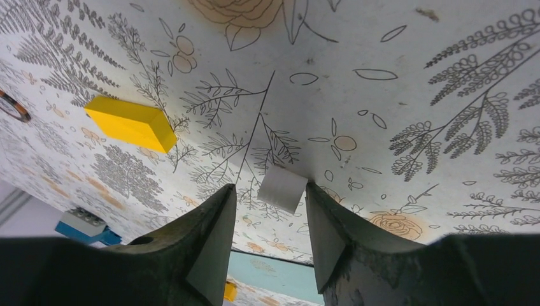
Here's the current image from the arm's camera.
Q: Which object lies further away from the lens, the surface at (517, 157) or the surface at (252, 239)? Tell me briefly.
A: The surface at (252, 239) is deeper.
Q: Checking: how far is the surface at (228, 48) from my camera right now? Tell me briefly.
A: About 10.2cm from the camera.
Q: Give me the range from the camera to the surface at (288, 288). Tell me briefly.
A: 33.2cm from the camera.
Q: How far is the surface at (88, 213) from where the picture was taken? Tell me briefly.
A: It's 51.3cm away.
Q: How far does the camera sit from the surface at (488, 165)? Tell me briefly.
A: The surface at (488, 165) sits about 9.5cm away.
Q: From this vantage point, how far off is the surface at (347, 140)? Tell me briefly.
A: That's 11.3cm.
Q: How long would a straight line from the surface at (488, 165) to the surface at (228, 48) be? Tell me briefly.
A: Straight line: 10.1cm.
